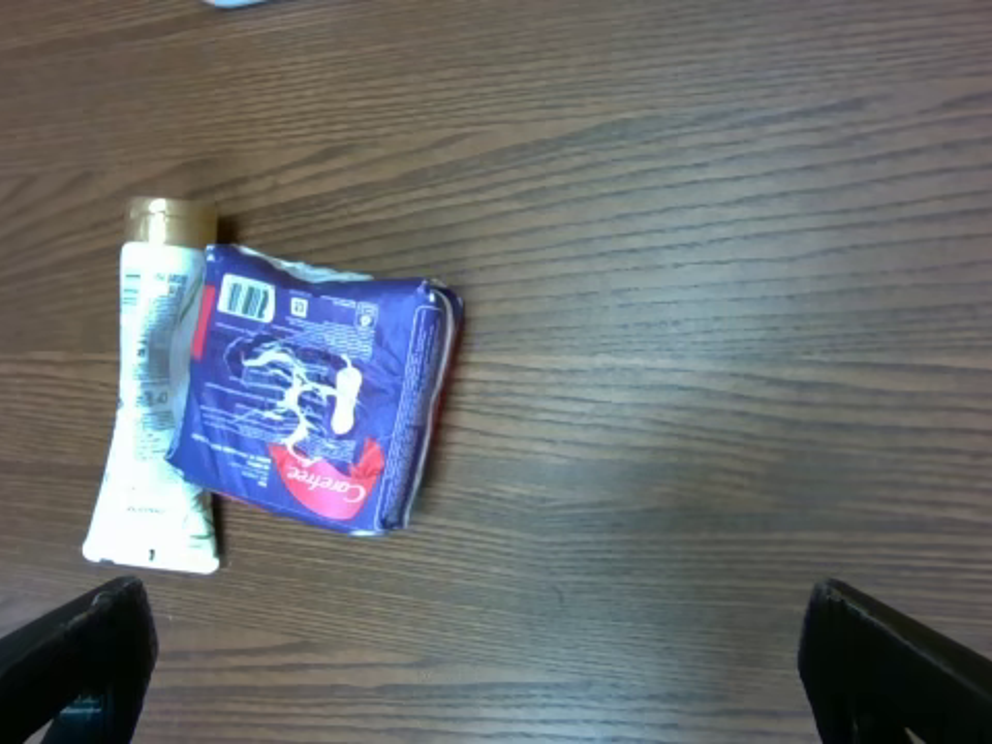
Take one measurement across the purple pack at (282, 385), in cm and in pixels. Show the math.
True span ~ 12.7 cm
Opposite edges: (191, 368), (435, 415)
Apparent span = sqrt((435 - 191)**2 + (415 - 368)**2) = 248 px
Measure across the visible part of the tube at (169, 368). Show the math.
True span ~ 20.9 cm
Opposite edges: (149, 568), (187, 202)
Apparent span = sqrt((187 - 149)**2 + (568 - 202)**2) = 368 px
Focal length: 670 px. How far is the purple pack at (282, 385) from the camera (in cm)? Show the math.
Depth = focal length * true span / apparent span = 670 * 12.7 / 248 = 34.3 cm
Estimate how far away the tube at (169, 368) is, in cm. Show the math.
Depth = focal length * true span / apparent span = 670 * 20.9 / 368 = 38.1 cm
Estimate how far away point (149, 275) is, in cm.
35.4
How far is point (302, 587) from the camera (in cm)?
38.4
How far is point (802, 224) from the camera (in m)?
0.314
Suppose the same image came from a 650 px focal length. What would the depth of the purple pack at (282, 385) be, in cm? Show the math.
Depth = focal length * true span / apparent span = 650 * 12.7 / 248 = 33.3 cm
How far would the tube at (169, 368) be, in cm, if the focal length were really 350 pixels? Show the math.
Depth = focal length * true span / apparent span = 350 * 20.9 / 368 = 19.9 cm
